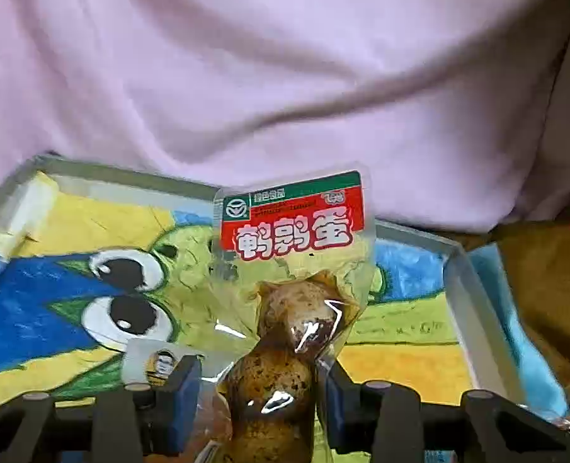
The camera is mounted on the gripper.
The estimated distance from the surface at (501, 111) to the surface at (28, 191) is 16.6in.
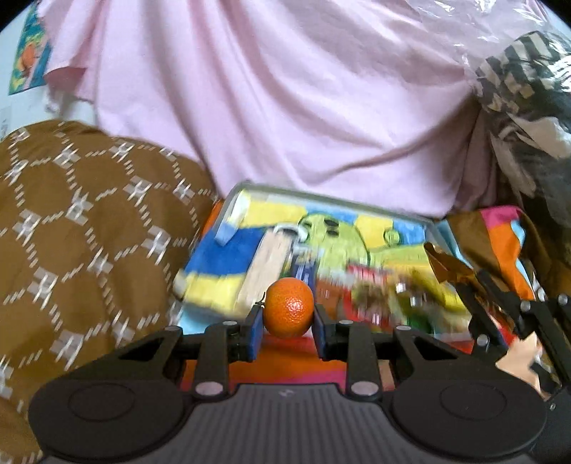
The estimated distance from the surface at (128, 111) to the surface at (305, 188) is 12.7in.
